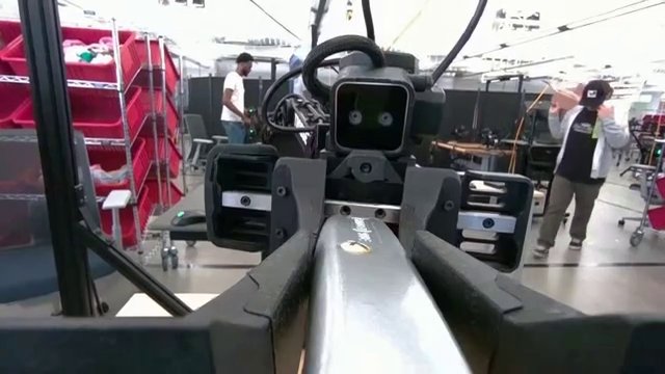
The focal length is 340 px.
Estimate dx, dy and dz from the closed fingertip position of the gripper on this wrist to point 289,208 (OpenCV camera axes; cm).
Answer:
(-3.1, -0.8, 6.7)

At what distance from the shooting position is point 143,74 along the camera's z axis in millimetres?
2285

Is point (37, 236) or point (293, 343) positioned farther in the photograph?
point (37, 236)

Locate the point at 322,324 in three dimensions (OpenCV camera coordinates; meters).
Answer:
(-0.001, 0.025, 0.062)

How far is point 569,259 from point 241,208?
12.242 ft

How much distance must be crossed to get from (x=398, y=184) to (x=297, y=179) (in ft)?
0.19

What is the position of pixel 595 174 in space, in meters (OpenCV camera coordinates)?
(2.290, -0.118, 2.881)

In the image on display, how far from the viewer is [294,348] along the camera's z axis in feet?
0.26

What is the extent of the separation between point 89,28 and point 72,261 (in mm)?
2089

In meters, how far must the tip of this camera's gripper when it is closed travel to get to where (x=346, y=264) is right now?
0.03

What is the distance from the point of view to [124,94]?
2.00 m

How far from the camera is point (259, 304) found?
62 millimetres

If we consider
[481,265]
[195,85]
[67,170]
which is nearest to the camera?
[481,265]

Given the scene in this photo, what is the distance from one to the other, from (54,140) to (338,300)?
60.8 cm

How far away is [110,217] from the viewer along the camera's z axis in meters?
1.88

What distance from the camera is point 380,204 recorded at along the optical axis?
0.19 meters

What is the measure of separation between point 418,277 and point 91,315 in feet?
2.21

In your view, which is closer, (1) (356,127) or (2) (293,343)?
(2) (293,343)

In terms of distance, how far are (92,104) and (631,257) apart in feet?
14.88

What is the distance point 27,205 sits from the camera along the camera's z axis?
1.83 m

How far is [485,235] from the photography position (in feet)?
0.62

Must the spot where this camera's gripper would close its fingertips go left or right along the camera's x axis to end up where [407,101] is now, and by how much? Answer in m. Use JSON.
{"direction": "right", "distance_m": 0.033}

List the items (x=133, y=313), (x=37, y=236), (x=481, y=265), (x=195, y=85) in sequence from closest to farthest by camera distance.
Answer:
(x=481, y=265)
(x=133, y=313)
(x=37, y=236)
(x=195, y=85)

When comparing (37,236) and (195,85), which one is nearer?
(37,236)

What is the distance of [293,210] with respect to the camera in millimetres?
176

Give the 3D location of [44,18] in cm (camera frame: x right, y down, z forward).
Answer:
(-40.9, -24.3, 48.2)

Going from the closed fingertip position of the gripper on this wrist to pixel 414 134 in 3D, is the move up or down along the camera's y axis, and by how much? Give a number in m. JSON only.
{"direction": "up", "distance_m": 0.050}
